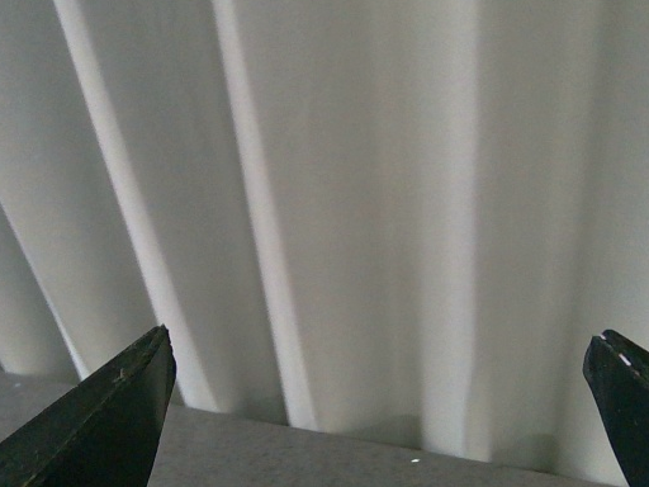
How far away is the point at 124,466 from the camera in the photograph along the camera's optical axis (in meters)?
0.083

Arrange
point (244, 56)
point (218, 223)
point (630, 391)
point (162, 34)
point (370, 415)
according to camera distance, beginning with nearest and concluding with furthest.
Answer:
point (630, 391) < point (244, 56) < point (162, 34) < point (218, 223) < point (370, 415)

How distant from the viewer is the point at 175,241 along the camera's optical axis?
1.649 feet

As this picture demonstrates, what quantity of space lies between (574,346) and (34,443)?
48.5 centimetres

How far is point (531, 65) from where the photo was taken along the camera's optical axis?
0.346m

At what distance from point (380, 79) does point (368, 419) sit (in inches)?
15.08

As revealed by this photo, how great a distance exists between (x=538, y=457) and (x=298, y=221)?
370 millimetres

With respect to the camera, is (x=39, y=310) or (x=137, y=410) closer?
(x=137, y=410)

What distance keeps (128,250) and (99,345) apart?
134 millimetres

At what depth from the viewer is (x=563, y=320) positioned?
1.506ft

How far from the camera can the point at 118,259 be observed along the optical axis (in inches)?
23.57

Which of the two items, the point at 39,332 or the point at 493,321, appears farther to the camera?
the point at 39,332

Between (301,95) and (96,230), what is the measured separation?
0.320 meters

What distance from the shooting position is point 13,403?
675 mm

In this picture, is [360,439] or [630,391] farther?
[360,439]

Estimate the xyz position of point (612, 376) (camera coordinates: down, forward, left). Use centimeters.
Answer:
(2.4, 9.0, -5.2)

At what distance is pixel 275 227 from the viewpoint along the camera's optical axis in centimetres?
43.1

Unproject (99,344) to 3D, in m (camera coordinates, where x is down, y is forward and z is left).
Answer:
(0.126, 0.633, 0.281)

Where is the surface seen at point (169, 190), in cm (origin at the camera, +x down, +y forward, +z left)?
(-5.0, 48.2, 14.8)

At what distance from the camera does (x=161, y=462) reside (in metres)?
0.571

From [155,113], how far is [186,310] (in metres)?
0.206

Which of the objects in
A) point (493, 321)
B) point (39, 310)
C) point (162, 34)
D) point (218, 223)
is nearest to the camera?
point (162, 34)

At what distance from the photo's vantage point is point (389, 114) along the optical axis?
40.6 centimetres
